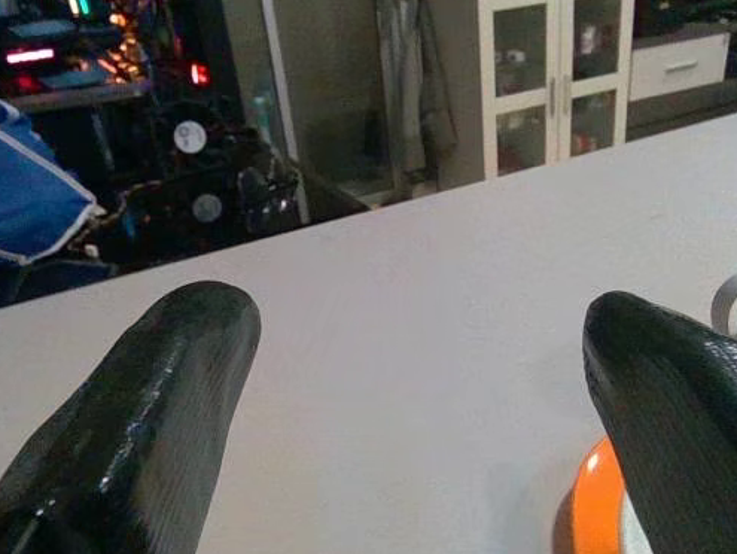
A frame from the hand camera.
* **pixel (673, 374)-pixel (448, 511) closer to camera:** pixel (673, 374)
* **Euclidean pixel (673, 374)–pixel (49, 243):** 29.1 in
* **more distant of pixel (49, 243) / pixel (136, 423):** pixel (49, 243)
* **depth diff pixel (136, 85) - pixel (706, 465):** 33.8 in
* **measured depth of pixel (649, 431):** 3.2 in
